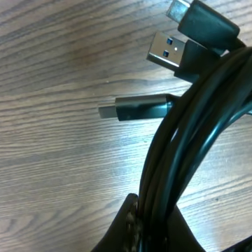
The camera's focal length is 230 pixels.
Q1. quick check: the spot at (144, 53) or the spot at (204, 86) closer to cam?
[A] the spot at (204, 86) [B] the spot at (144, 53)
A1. A

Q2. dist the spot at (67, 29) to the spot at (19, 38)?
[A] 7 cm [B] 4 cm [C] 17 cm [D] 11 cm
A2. B

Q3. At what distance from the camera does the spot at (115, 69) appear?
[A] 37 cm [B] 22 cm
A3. B

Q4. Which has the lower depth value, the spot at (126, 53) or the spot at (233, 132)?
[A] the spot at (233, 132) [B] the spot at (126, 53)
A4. B

